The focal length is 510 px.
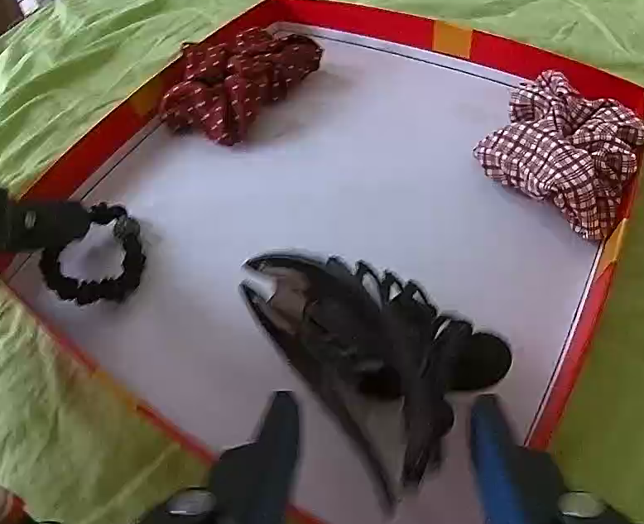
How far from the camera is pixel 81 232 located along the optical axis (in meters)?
0.216

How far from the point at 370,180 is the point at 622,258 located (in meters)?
0.122

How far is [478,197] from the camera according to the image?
0.222 meters

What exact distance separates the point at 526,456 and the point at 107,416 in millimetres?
161

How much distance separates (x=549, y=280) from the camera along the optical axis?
0.190 meters

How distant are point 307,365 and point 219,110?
161 millimetres

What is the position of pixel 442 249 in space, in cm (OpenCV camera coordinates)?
(5.0, -0.5, 20.7)

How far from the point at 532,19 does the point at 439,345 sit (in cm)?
30.2

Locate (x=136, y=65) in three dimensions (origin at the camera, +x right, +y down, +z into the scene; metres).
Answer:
(-0.146, -0.150, 0.353)

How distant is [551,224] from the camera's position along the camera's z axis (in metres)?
0.206

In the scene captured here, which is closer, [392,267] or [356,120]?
[392,267]

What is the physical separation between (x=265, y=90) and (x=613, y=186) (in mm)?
185

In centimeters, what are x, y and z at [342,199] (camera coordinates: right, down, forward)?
(0.9, -2.9, 23.3)

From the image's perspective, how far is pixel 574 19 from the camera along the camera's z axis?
321 mm

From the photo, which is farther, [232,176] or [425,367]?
[232,176]

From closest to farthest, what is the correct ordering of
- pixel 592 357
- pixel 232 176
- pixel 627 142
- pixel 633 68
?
pixel 592 357
pixel 627 142
pixel 232 176
pixel 633 68

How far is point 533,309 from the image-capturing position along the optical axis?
183 millimetres

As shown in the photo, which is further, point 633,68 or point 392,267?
point 633,68

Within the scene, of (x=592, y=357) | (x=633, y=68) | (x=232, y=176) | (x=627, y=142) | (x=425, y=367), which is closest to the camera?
(x=425, y=367)

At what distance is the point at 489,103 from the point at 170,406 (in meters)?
0.222

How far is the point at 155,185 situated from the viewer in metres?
0.260

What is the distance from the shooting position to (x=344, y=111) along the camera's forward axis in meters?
0.274

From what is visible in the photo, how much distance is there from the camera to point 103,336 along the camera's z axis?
0.680 feet
